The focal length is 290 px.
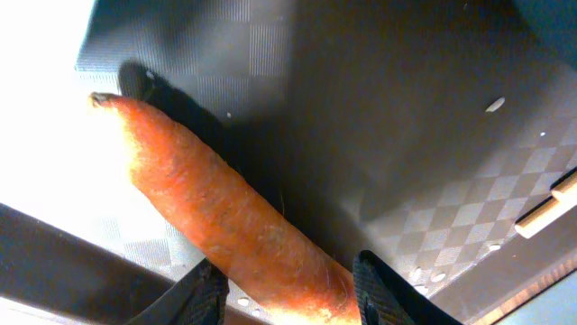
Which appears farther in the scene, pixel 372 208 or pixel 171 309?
pixel 372 208

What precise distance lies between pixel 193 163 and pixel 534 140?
0.411ft

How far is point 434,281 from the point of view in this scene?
0.145 metres

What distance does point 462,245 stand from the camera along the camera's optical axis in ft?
0.446

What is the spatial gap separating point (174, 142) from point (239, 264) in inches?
1.41

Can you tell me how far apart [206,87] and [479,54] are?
0.080m

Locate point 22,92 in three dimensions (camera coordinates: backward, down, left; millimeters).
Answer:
(-63, -15, 59)

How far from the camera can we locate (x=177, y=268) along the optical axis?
9.9cm

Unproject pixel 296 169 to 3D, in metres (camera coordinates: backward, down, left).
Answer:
(-0.091, 0.002, -0.002)

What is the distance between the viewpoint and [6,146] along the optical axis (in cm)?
6.8

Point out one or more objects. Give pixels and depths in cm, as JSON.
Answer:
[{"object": "orange carrot", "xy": [225, 217], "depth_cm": 7.3}]

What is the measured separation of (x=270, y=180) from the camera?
9.1cm

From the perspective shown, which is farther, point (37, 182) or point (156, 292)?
point (156, 292)

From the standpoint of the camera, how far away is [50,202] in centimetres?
7.7

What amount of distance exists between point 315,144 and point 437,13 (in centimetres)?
4.8

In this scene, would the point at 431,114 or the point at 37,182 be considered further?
the point at 431,114

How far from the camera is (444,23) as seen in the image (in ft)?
0.261

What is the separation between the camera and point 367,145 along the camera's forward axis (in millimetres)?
94
